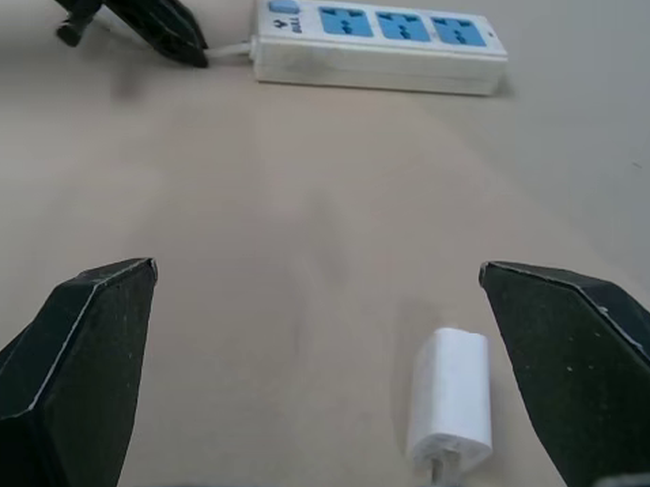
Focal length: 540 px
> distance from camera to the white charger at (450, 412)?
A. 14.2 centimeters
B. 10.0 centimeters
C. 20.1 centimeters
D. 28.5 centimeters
C
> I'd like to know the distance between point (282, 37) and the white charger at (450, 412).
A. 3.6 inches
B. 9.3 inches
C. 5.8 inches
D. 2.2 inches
B
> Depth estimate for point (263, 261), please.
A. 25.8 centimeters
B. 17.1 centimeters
A
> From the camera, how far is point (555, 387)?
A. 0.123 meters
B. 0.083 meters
B
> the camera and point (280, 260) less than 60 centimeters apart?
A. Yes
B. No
A
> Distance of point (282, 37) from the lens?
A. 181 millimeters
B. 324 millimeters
B
